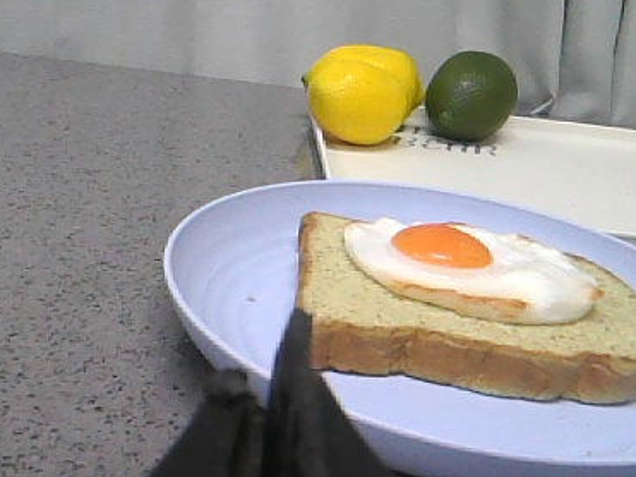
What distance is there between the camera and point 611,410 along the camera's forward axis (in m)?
0.306

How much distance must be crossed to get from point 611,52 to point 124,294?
601mm

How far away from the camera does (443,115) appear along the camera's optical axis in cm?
63.5

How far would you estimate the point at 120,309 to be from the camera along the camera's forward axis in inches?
13.16

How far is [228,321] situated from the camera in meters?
0.319

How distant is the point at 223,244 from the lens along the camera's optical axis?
14.20 inches

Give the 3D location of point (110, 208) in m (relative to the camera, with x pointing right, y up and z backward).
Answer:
(-0.108, 0.016, -0.435)

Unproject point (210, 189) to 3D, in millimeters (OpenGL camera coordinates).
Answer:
(-62, 28, -481)

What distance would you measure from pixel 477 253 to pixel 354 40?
468 millimetres

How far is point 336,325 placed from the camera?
29.5 centimetres

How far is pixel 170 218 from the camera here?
0.431 meters

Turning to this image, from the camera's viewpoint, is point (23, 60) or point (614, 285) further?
point (23, 60)

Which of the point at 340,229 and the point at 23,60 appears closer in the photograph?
the point at 340,229

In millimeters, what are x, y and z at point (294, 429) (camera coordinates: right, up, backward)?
(-3, -22, -97)

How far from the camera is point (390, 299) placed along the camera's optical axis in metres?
0.317

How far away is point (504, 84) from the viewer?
0.635m

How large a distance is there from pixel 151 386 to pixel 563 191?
36.6 centimetres

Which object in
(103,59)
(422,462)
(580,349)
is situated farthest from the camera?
(103,59)

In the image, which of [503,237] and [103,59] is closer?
[503,237]

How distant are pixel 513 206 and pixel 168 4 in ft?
1.427

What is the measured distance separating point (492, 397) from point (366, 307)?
5.5 centimetres

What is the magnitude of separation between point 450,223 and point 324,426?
0.992 ft

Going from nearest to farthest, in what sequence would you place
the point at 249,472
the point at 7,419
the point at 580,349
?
the point at 249,472, the point at 7,419, the point at 580,349
